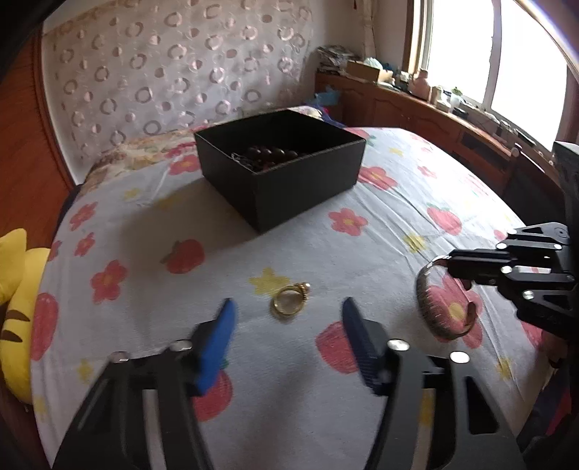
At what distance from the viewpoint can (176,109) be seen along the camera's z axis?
1.450 metres

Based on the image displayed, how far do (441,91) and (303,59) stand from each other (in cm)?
126.5

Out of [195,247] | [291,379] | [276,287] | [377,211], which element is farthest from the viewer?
[377,211]

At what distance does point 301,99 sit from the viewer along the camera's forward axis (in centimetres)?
184.8

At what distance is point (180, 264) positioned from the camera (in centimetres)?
16.0

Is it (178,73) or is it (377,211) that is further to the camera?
(178,73)

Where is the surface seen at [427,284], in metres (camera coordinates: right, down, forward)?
(0.091, 0.025, 0.124)

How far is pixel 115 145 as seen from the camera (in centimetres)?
135.1

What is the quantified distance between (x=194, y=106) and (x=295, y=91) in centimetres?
94.9

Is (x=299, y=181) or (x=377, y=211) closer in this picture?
(x=299, y=181)

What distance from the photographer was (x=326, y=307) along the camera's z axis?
140 millimetres

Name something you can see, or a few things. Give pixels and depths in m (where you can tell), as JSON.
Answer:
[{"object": "silver bangle", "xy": [425, 311]}, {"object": "flowered bedspread", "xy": [326, 253], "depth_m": 0.170}, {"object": "yellow plush toy", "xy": [18, 307]}, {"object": "pearl", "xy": [307, 287], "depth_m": 0.142}, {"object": "wooden sideboard", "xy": [416, 112], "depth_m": 1.069}, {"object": "open black box", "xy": [300, 192], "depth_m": 0.178}]

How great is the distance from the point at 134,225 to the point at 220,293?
13.2 centimetres

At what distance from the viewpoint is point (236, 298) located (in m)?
0.143

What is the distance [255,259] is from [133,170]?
0.970 metres

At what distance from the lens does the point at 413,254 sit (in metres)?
0.171

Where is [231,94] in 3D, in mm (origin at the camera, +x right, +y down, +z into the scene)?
(-507, -1334, 1585)

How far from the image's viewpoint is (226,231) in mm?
183
